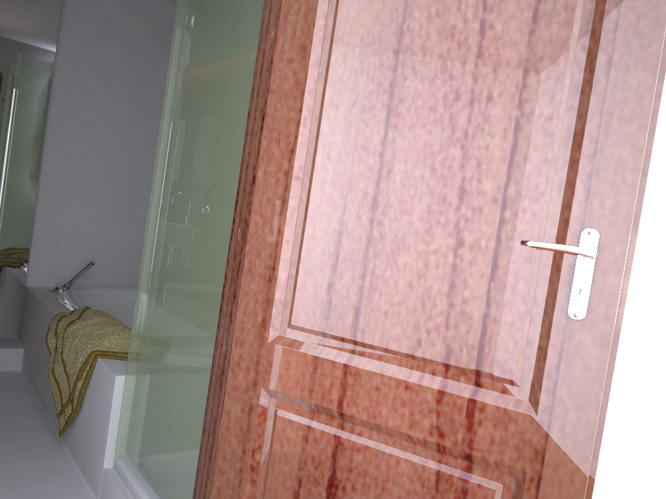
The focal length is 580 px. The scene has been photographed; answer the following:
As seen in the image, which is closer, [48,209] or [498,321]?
[498,321]

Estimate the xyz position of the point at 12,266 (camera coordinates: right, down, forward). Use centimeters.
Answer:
(-184, 9, 330)

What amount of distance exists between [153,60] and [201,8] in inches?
78.8

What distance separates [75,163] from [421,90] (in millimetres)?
2993

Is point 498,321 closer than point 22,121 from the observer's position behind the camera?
Yes

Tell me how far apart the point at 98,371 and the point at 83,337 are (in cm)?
25

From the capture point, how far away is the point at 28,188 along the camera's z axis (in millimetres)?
3303

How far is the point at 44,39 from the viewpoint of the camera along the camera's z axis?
3.26 meters

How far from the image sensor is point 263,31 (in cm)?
123

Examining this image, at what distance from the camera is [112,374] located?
2007mm

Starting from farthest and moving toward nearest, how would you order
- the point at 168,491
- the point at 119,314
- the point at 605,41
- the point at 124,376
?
the point at 119,314 → the point at 124,376 → the point at 168,491 → the point at 605,41

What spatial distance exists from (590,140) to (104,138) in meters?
3.25

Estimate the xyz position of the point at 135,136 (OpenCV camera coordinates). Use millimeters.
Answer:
(-1248, -718, 3648)

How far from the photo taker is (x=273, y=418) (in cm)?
113

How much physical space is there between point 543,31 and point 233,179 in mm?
896

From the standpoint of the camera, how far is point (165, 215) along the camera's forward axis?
192cm

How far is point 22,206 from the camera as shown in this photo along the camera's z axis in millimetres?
3297

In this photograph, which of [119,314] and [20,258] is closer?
[20,258]

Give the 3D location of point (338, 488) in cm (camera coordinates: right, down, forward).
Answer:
(1, 44, 105)

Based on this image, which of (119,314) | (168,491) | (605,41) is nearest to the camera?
(605,41)

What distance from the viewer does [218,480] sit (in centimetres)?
117

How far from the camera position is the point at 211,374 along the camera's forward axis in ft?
4.38

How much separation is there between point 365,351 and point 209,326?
673 millimetres
